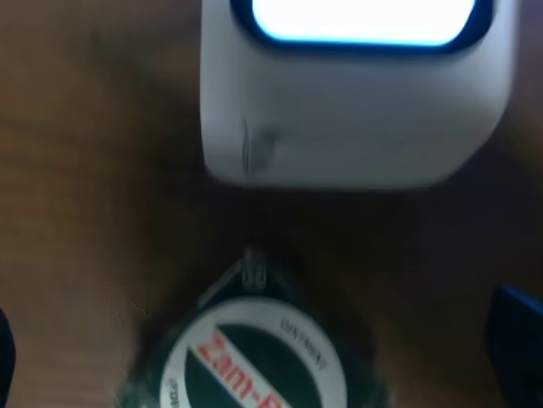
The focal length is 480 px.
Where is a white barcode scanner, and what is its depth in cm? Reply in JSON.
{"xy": [356, 50], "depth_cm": 12.4}
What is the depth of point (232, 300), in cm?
16.4
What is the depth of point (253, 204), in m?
0.18
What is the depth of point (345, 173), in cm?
16.5
